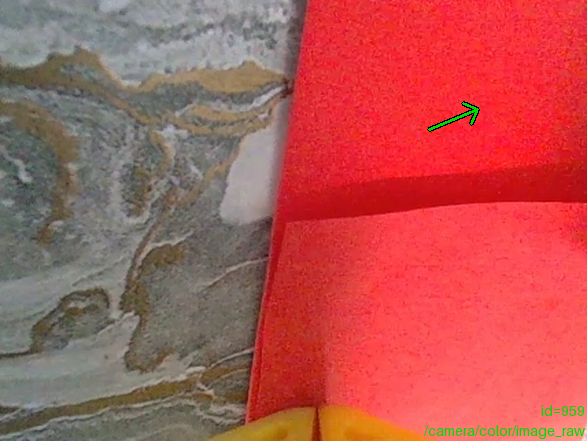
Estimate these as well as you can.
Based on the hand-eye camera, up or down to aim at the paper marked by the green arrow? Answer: up
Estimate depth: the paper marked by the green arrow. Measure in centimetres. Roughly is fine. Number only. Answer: 8
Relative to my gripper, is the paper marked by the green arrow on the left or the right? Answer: right
